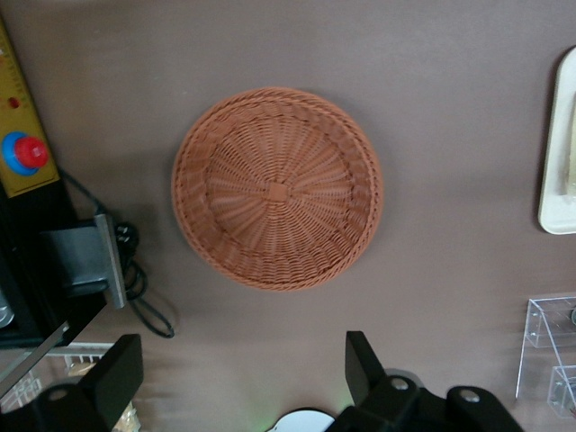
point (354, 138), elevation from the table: 6.3 cm
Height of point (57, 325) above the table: 12.1 cm
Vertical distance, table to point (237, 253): 2.7 cm
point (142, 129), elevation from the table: 0.0 cm
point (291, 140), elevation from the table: 1.9 cm
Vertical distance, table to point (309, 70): 0.0 cm
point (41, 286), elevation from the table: 11.6 cm
